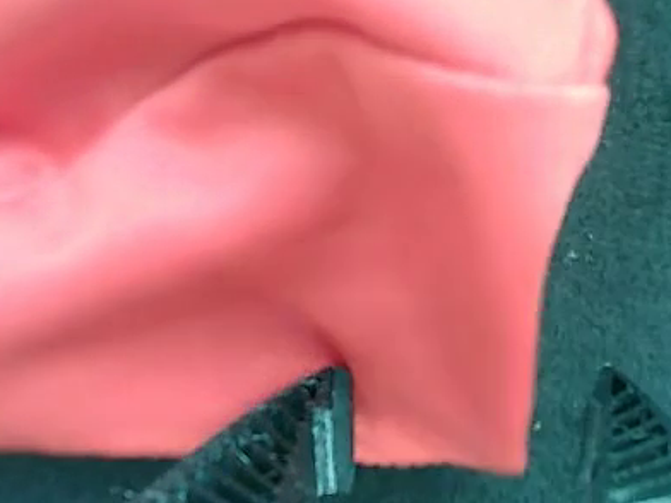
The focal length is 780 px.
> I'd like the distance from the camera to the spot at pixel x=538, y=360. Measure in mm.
145
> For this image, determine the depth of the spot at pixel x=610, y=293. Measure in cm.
13.9
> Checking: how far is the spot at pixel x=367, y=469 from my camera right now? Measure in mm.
153
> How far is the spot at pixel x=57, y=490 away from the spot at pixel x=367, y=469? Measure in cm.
6.2
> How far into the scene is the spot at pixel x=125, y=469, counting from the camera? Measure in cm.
14.9
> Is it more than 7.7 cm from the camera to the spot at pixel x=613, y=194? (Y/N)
Y.
